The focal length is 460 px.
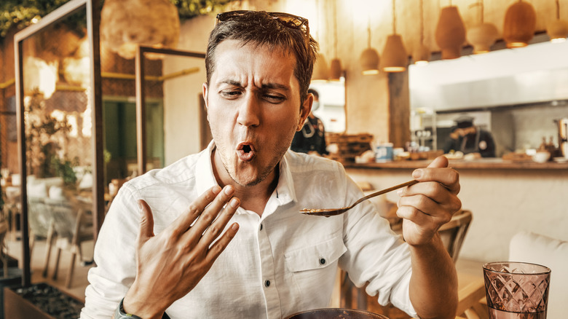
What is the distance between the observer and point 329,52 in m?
6.83

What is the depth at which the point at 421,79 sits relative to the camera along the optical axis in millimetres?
7086

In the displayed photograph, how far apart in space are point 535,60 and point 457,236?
4269mm

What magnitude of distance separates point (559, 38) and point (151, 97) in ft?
22.1

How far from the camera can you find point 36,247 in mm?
5840

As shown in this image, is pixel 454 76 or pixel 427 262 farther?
pixel 454 76

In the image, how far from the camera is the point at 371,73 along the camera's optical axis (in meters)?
5.68

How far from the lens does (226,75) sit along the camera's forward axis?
1125 millimetres

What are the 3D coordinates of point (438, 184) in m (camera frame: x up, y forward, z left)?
(-0.05, 0.90, -0.31)

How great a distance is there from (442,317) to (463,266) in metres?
3.59

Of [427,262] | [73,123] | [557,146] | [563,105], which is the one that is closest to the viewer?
[427,262]

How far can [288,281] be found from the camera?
1275 mm

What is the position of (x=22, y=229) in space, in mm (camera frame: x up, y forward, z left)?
(-500, 3258, 1862)

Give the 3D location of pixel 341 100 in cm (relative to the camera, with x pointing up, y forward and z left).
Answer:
(97, 748, -93)

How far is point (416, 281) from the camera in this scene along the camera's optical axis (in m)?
1.13

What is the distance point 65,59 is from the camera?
17.6 ft

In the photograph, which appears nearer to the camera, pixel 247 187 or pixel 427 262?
pixel 427 262

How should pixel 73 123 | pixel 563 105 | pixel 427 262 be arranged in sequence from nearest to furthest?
pixel 427 262 < pixel 563 105 < pixel 73 123

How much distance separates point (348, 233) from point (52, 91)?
4.31m

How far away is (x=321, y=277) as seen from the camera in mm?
1326

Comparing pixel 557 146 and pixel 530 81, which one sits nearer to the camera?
pixel 557 146

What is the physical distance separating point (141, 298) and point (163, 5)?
347 cm

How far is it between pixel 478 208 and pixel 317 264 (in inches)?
154
